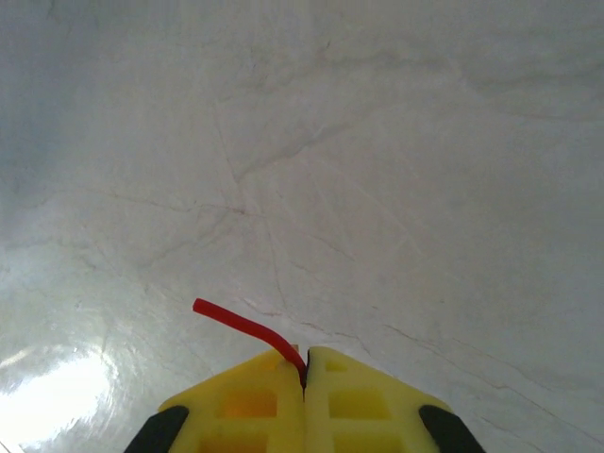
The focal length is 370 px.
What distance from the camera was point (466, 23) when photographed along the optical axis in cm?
13.6

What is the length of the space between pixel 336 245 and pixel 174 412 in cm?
11.6

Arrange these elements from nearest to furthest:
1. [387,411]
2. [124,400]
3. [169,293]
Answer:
[387,411] → [169,293] → [124,400]

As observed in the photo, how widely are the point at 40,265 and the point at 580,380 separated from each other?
33.2cm

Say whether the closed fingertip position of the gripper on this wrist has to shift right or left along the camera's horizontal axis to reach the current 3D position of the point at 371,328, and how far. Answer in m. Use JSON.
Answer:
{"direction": "right", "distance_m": 0.032}

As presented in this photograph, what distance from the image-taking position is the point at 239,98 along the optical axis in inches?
7.25

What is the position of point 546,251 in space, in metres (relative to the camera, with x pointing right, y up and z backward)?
(0.090, -0.009, -0.133)

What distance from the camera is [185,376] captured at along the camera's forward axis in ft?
0.728

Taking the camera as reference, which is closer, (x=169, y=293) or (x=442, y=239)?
(x=442, y=239)

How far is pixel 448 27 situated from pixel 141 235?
193 millimetres

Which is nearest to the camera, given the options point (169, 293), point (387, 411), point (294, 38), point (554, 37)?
point (387, 411)

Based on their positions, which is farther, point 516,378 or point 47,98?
point 47,98

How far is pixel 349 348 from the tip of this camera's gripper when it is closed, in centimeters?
8.5

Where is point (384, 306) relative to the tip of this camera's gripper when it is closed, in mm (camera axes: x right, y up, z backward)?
(37, 1, -69)

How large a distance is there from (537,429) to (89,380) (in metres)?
0.275

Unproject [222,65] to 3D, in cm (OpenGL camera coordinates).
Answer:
(-3.8, 8.2, -18.6)

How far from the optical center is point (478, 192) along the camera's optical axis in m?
0.141

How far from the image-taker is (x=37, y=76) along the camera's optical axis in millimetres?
255

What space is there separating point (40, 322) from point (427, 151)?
30.7cm

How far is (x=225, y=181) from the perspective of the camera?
0.193 m

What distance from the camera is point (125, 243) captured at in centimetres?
23.3

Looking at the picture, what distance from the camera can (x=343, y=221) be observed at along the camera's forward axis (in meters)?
0.166

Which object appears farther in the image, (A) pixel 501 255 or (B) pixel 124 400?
(B) pixel 124 400

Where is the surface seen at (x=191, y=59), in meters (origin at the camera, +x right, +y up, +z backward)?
(-0.056, 0.089, -0.195)

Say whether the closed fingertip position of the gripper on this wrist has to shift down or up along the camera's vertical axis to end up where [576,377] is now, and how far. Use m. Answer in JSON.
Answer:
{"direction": "down", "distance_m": 0.019}

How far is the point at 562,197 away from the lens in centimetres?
12.9

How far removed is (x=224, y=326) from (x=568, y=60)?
190 mm
